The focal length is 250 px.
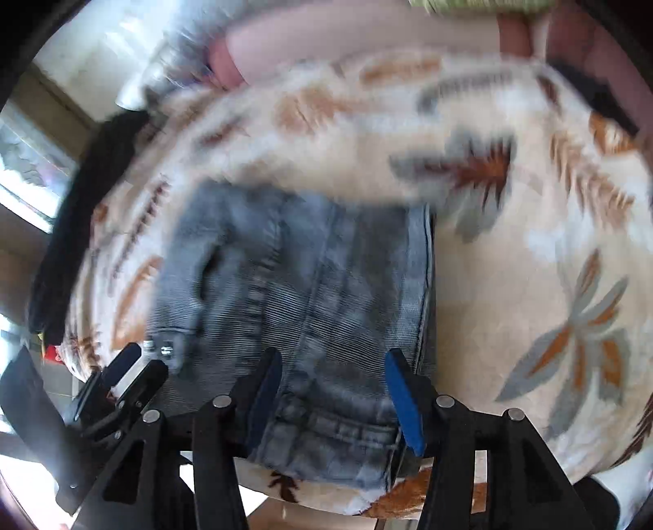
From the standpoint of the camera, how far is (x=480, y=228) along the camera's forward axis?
17.1cm

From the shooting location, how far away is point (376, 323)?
0.436 feet

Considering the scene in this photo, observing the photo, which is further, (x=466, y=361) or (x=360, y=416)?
(x=466, y=361)

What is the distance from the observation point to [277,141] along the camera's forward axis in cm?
28.1

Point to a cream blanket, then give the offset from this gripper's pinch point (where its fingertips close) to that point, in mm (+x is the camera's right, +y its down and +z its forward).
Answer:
[490,261], offset (120, -54, 31)

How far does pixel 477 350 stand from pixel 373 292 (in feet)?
0.283

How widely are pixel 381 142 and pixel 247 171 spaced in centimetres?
16.1

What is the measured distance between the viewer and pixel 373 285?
0.459 feet

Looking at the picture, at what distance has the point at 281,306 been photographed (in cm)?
14.0

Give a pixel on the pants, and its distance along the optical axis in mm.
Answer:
[310,285], 143 mm

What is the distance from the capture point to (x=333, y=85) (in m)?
0.303

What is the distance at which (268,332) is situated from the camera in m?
0.137

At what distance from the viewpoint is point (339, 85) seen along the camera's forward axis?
0.297 metres

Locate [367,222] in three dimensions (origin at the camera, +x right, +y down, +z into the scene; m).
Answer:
(0.024, -0.040, 0.157)

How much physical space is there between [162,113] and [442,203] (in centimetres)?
77.7

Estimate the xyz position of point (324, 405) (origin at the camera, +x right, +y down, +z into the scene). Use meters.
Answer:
(-0.003, 0.063, 0.122)

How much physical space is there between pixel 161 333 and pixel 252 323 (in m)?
0.063

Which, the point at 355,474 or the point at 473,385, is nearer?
the point at 355,474

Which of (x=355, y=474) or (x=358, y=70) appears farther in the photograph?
(x=358, y=70)
